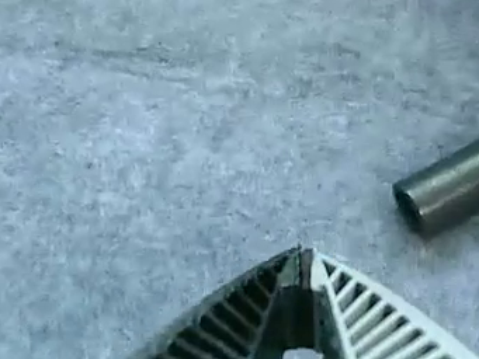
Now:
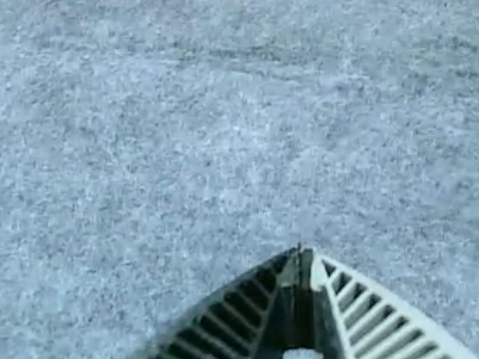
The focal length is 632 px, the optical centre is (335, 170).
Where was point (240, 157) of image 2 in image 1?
[123, 160]
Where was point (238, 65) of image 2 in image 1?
[122, 66]
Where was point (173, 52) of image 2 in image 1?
[55, 52]
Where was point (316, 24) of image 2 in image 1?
[203, 27]
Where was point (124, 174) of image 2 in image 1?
[1, 177]
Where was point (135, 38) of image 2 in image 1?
[15, 36]
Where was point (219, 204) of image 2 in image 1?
[100, 207]
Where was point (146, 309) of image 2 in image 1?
[20, 317]
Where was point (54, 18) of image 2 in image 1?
out of view
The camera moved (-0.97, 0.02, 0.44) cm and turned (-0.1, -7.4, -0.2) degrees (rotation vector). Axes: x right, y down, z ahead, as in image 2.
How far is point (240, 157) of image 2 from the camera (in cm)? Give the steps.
Match in image 1: (123, 160)
Lens distortion: small
Corrected for the turn = (123, 160) rotated by (0.1, 7.4, 0.2) degrees = (211, 159)
Parallax in x = 211 - 240 = -29 px
Pixels from centre = 211 - 335 = -124 px
Depth = (focal length × move right - pixels from centre × move ahead) / parallax = (632 × (-0.97) - (-124) × 0.44) / (-29) = (-613.04 - (-54.56)) / (-29) = -558.48 / (-29) = 19.3 cm
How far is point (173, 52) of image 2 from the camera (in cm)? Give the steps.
Match in image 1: (55, 52)
Lens distortion: small
Corrected for the turn = (55, 52) rotated by (0.1, 7.4, 0.2) degrees = (148, 56)
Parallax in x = 148 - 173 = -25 px
Pixels from centre = 148 - 335 = -187 px
Depth = (focal length × move right - pixels from centre × move ahead) / parallax = (632 × (-0.97) - (-187) × 0.44) / (-25) = (-613.04 - (-82.28)) / (-25) = -530.76 / (-25) = 21.2 cm
